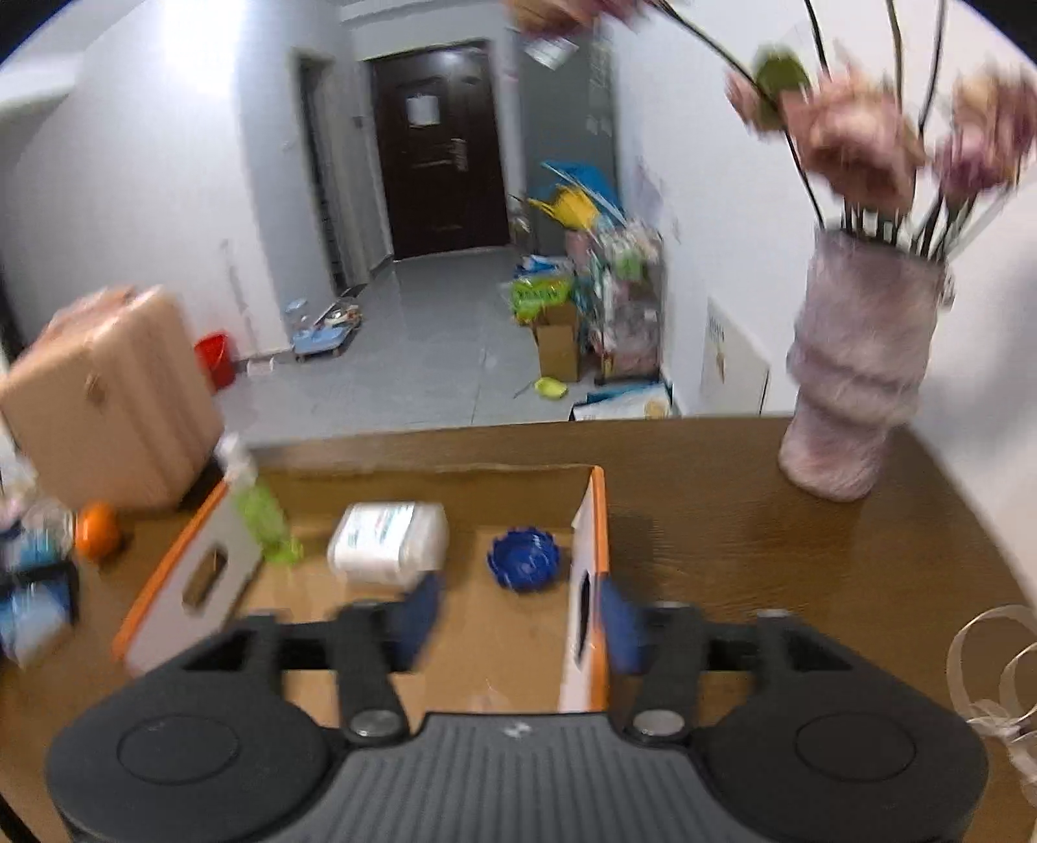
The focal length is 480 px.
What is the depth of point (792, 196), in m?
0.723
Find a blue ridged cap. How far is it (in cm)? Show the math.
Position in the image: (524, 559)
Endpoints: (487, 564), (560, 556)
Size in pixels = sqrt((560 - 487)^2 + (564 - 556)^2) = 73 px
Real size: about 5.4 cm
Distance = focal length * real size / size in pixels = 480 * 5.4 / 73 = 35.5 cm
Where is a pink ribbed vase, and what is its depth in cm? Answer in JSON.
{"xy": [856, 383], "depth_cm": 31.5}
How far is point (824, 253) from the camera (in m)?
0.301
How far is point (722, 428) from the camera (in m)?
0.498
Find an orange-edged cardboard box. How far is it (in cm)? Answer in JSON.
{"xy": [600, 519], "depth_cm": 31.1}
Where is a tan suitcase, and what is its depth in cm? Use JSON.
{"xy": [111, 403], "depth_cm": 35.5}
